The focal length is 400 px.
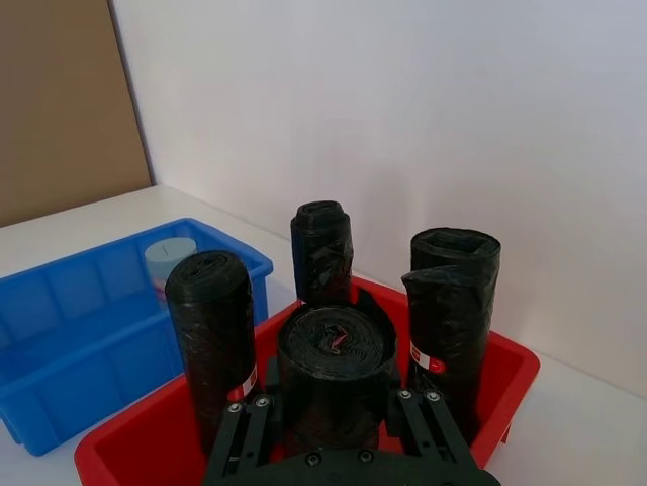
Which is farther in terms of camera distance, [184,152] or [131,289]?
[184,152]

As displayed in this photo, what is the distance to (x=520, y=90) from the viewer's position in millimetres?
304

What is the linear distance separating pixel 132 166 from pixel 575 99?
76.8 cm

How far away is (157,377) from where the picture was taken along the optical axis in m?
0.340

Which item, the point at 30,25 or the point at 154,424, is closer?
the point at 154,424

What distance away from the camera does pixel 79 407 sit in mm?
298

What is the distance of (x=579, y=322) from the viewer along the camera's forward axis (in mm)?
335

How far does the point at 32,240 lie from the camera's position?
2.026ft

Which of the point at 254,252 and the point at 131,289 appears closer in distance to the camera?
the point at 254,252

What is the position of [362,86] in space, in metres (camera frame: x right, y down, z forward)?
(0.041, -0.159, 0.403)

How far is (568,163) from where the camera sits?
0.298m

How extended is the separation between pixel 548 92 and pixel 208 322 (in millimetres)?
285

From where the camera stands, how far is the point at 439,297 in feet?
0.691

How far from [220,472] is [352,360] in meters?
0.051

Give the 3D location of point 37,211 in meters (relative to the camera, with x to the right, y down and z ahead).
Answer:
(-0.506, -0.058, 0.703)

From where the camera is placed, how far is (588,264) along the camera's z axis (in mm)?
314

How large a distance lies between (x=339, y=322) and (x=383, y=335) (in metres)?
0.017

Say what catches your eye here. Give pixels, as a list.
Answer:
- blue walls (92, 335)
